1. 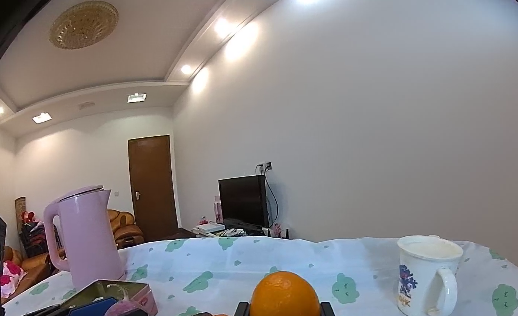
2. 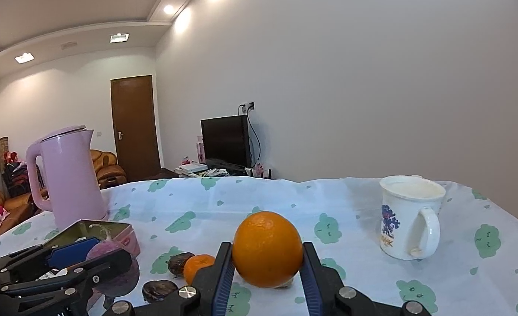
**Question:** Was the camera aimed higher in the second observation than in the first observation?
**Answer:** no

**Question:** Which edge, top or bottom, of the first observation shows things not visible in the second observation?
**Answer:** top

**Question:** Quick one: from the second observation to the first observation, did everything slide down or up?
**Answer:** down

